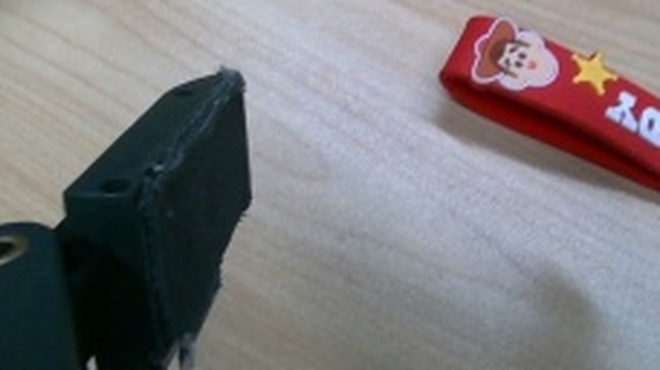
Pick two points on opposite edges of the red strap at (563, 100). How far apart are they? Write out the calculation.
Real size ≈ 2.1 cm
Endpoints: (545, 143), (583, 53)
Size in pixels = sqrt((583 - 545)^2 + (143 - 53)^2) = 98 px
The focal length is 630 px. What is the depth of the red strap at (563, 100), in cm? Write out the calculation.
Depth = focal length * real size / size in pixels = 630 * 2.1 / 98 = 13.5 cm
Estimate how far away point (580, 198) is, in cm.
13.0
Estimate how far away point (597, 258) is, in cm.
12.4
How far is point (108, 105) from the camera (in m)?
0.137
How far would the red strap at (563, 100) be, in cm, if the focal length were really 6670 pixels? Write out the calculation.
Depth = focal length * real size / size in pixels = 6670 * 2.1 / 98 = 142.9 cm
